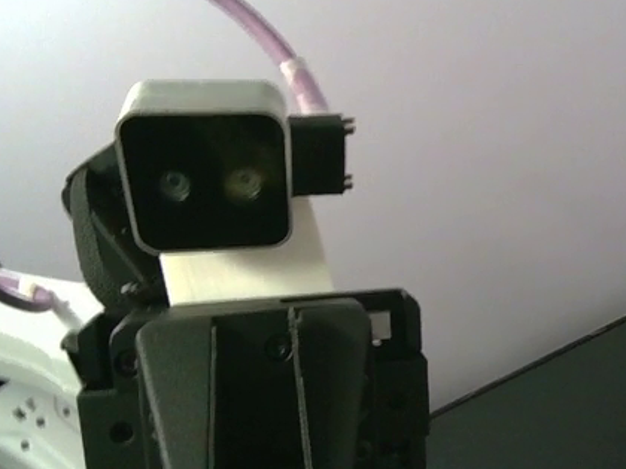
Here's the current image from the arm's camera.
[INFO] depth at the point at 5,107: 26.0 inches
[INFO] the point at 364,367 depth (from camera): 6.4 inches
[INFO] the point at 424,218/the point at 117,405 farther from lens: the point at 424,218
[INFO] the point at 540,352 depth: 33.1 inches
[INFO] camera-to-point at 215,466 distance: 5.7 inches
[INFO] the point at 585,258 z distance from camera: 32.1 inches
